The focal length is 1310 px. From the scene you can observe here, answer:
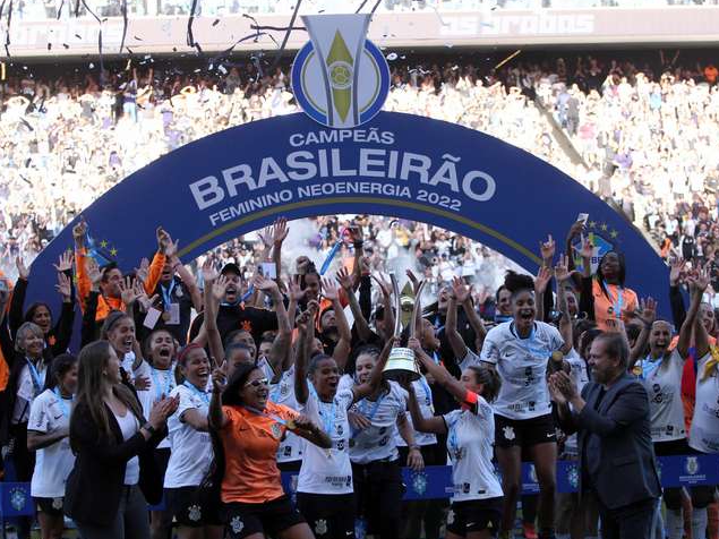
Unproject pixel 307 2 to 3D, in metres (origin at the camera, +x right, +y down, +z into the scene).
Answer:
(-1.18, -6.04, 29.78)

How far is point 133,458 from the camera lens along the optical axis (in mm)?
6925

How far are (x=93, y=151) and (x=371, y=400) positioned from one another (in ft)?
65.0

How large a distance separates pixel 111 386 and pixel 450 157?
14.5ft

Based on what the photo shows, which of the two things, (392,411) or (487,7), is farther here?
(487,7)

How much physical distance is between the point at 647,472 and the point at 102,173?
20.7 metres

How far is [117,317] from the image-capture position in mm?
8487

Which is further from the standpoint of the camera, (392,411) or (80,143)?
(80,143)

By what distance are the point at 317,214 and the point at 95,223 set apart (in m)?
1.74

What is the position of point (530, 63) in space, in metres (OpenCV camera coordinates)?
(3.93, -4.72, 30.21)

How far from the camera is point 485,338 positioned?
9476mm

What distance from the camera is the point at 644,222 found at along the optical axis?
24861mm

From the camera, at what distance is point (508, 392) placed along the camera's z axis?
30.0ft

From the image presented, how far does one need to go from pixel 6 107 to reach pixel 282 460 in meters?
22.3

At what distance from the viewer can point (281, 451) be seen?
9194mm

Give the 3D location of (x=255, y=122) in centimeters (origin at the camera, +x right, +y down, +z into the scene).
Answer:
(-82, -116, 1039)

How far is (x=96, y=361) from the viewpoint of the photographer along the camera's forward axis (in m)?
6.65

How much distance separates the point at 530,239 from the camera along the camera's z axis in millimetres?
10497

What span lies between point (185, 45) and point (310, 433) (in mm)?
22960

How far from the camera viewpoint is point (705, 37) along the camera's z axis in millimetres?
29471

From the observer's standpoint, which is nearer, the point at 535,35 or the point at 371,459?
the point at 371,459

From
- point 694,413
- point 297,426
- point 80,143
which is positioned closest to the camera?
point 297,426

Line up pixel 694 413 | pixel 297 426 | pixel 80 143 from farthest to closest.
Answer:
1. pixel 80 143
2. pixel 694 413
3. pixel 297 426
